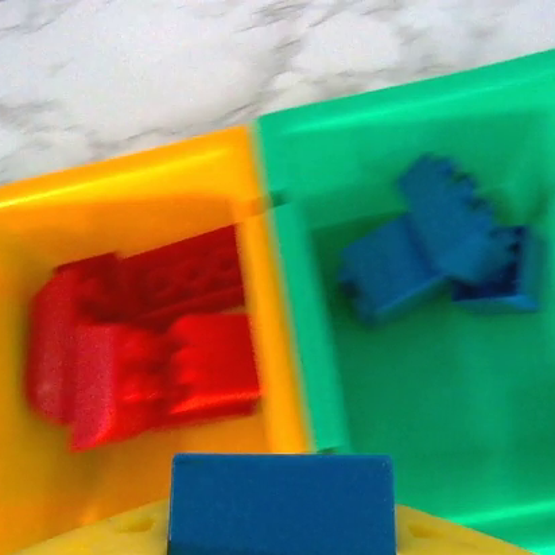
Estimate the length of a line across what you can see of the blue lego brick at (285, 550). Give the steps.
True size ≈ 3.1 cm
Edge pixels: (169, 550), (395, 550)
Size in pixels = 395 - 169 = 226 px
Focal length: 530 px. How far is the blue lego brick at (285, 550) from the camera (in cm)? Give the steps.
Depth = focal length * true size / size in pixels = 530 * 3.1 / 226 = 7.3 cm
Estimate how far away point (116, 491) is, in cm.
24.1
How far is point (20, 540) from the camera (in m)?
0.190
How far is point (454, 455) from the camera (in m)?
0.225
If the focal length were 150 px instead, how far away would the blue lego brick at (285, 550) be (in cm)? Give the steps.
Depth = focal length * true size / size in pixels = 150 * 3.1 / 226 = 2.1 cm
